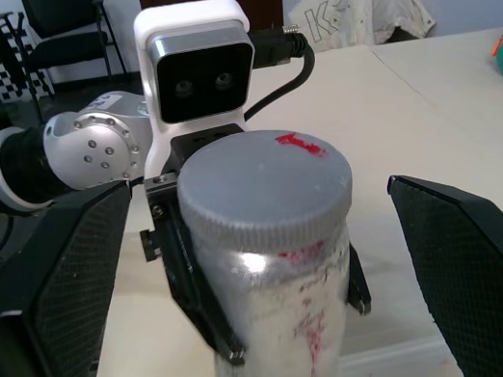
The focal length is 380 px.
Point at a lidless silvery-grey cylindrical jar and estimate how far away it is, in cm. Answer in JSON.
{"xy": [264, 196], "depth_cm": 9.8}
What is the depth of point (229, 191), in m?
0.10
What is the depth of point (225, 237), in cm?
9.5
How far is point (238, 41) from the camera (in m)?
0.15
